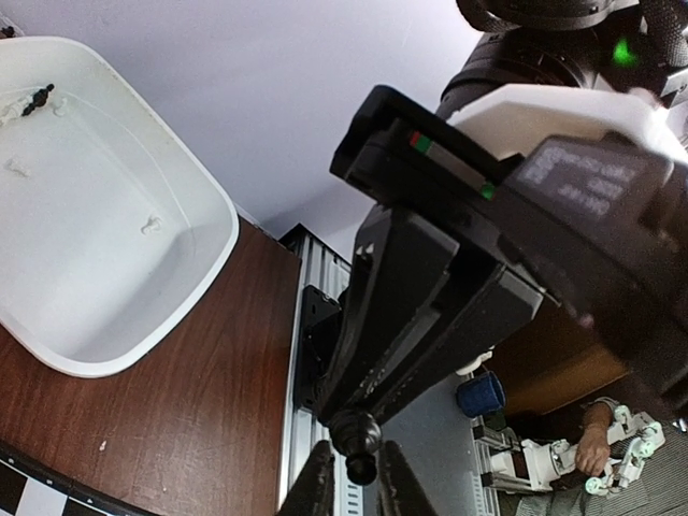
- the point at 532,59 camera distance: 106mm.
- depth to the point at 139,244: 346mm.
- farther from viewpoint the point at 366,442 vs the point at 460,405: The point at 460,405.
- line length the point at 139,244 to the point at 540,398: 2885mm.
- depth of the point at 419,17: 385mm.
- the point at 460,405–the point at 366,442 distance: 699mm.
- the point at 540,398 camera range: 2445mm.
